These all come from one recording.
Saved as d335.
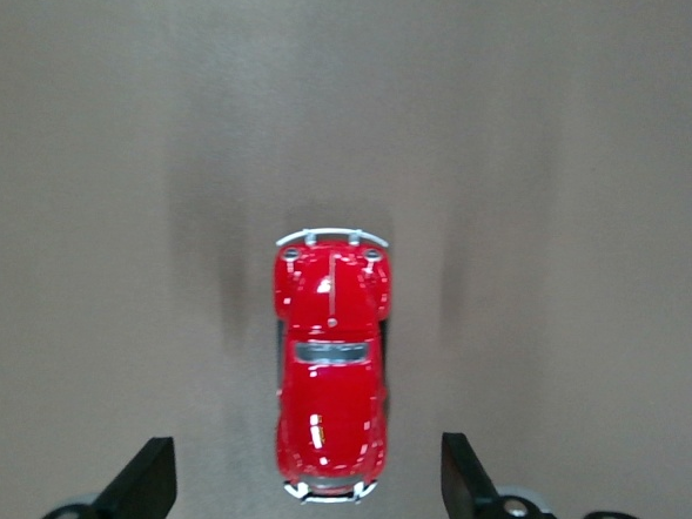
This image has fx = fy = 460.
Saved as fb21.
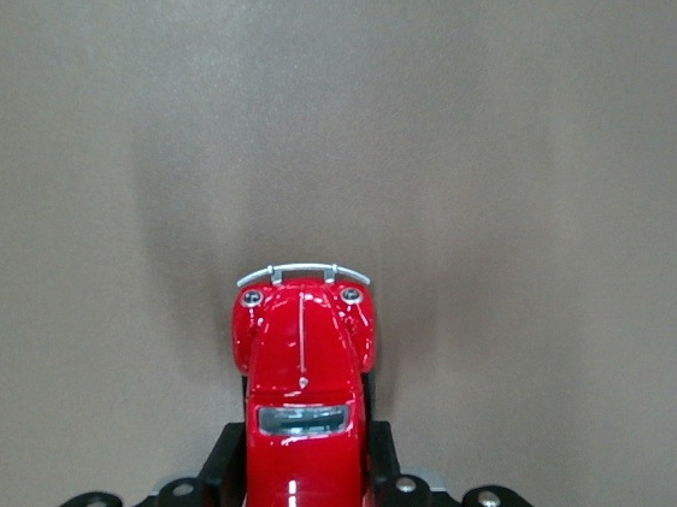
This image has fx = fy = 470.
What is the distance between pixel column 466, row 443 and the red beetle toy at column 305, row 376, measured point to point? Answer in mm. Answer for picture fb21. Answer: Estimated: 72 millimetres.
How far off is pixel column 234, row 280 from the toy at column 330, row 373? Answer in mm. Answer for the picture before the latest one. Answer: Somewhere around 58 millimetres.
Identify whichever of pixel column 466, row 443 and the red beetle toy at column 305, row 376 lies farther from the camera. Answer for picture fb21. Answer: Pixel column 466, row 443, by depth.
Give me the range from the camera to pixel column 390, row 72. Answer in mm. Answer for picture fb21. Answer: I'd estimate 155 millimetres.
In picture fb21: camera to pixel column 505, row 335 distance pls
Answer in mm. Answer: 164 millimetres from the camera.
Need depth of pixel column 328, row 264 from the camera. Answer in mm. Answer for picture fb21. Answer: Depth: 160 millimetres.
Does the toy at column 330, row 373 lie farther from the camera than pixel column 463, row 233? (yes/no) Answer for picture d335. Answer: No
